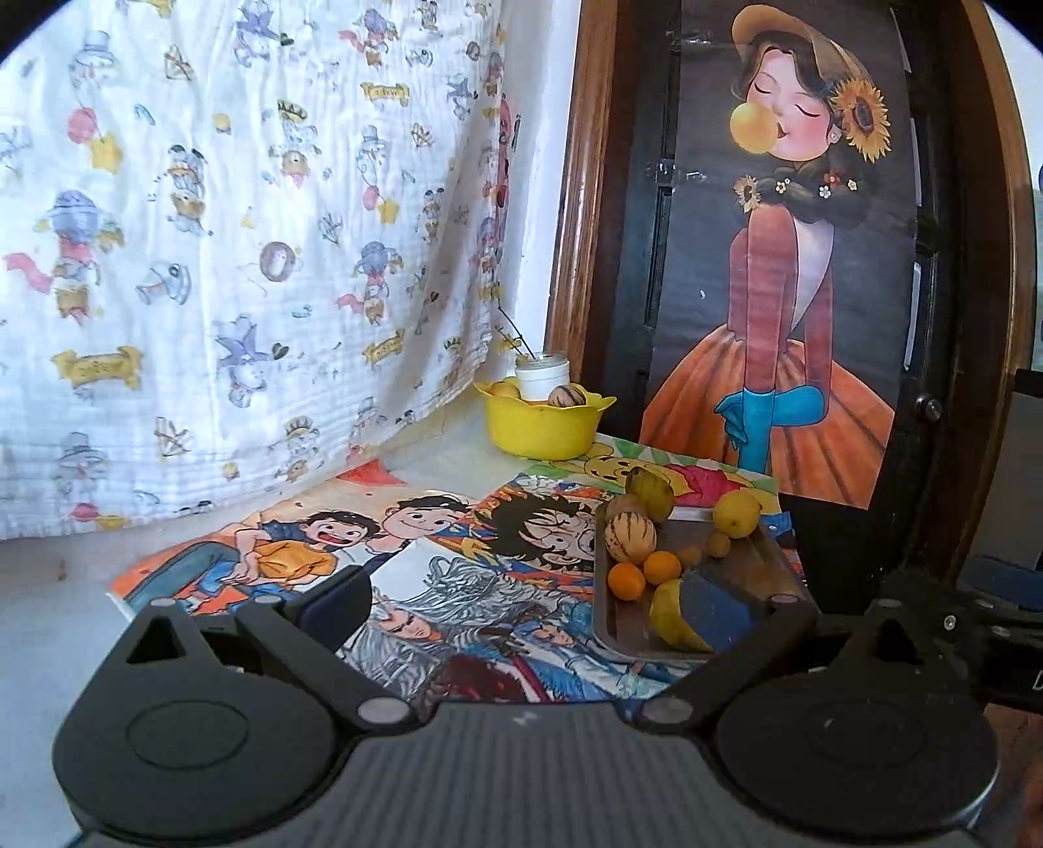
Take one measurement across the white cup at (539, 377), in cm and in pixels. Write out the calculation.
Real span: about 7.9 cm
Opposite edges: (515, 377), (569, 377)
Span in pixels = 569 - 515 = 54 px
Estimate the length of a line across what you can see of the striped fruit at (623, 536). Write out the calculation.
Real span: about 4.9 cm
Opposite edges: (604, 534), (656, 541)
Span in pixels = sqrt((656 - 604)^2 + (541 - 534)^2) = 52 px
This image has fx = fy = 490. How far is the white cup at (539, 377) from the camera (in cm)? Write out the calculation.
Distance from the camera = focal length * real span / span in pixels = 490 * 7.9 / 54 = 71.7 cm
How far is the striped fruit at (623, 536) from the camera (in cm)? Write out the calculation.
Distance from the camera = focal length * real span / span in pixels = 490 * 4.9 / 52 = 46.2 cm
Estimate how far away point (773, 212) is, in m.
0.851
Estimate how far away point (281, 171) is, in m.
0.316
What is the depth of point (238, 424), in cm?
33.6
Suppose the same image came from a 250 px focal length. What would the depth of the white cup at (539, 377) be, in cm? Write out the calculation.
Distance from the camera = focal length * real span / span in pixels = 250 * 7.9 / 54 = 36.6 cm
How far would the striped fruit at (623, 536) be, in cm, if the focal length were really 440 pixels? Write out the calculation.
Distance from the camera = focal length * real span / span in pixels = 440 * 4.9 / 52 = 41.5 cm
